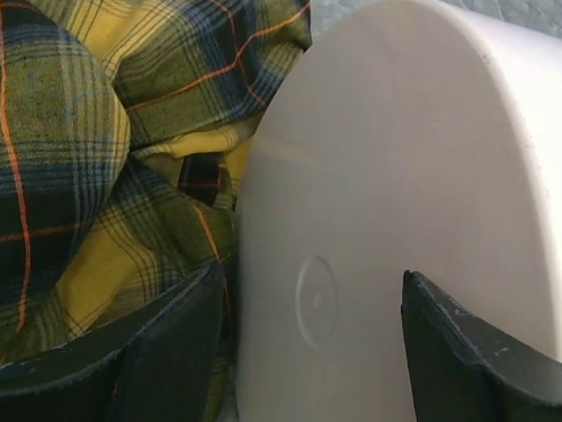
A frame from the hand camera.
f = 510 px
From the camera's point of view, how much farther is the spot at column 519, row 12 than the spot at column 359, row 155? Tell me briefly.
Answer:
About 0.387 metres further away.
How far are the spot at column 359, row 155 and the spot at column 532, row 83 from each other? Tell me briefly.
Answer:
Straight line: 0.065 metres.
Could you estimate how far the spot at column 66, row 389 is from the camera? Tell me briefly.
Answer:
I'd estimate 0.067 metres.
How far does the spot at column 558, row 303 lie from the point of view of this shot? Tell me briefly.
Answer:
Close to 0.103 metres.
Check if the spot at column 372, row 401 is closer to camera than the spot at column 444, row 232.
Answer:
No
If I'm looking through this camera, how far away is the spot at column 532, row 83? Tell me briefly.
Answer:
Depth: 0.127 metres.
